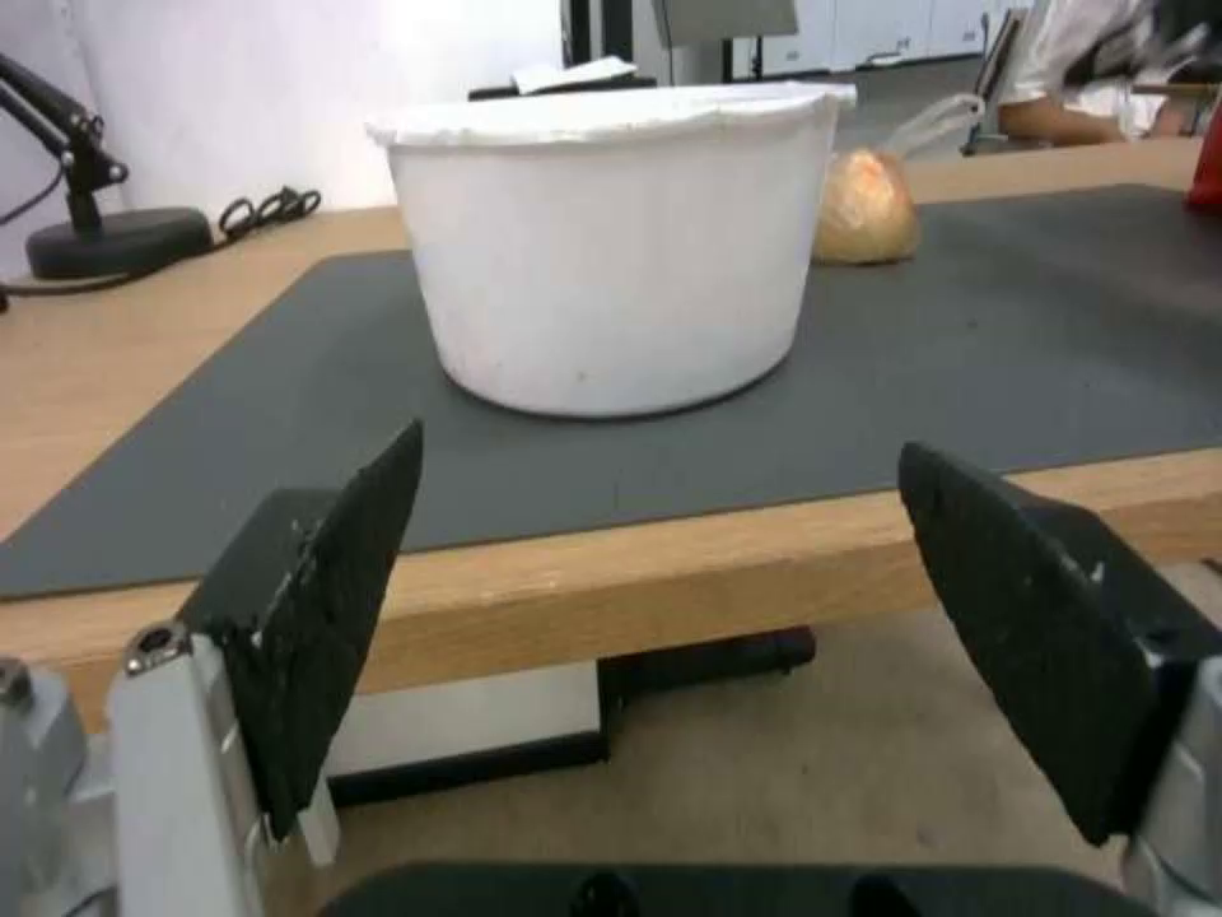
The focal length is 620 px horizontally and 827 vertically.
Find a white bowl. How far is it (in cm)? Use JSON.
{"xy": [612, 256], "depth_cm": 24.2}
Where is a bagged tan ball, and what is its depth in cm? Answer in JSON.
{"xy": [864, 205], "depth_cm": 42.4}
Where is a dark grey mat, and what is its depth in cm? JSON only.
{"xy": [1017, 344], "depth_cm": 32.9}
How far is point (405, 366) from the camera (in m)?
0.345
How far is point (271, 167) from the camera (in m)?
0.756
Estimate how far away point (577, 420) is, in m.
0.286
